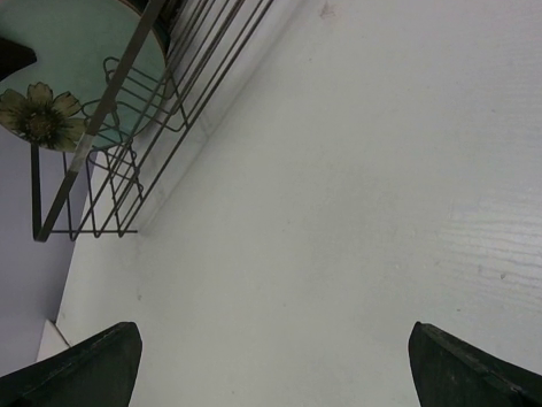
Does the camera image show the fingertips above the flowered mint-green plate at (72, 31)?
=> No.
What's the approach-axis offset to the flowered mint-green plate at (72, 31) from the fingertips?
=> About 39.3 cm along the axis.
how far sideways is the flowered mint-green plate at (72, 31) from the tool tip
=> 20.3 cm left or so.
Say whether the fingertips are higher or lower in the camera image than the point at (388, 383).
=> The fingertips are higher in the camera image.
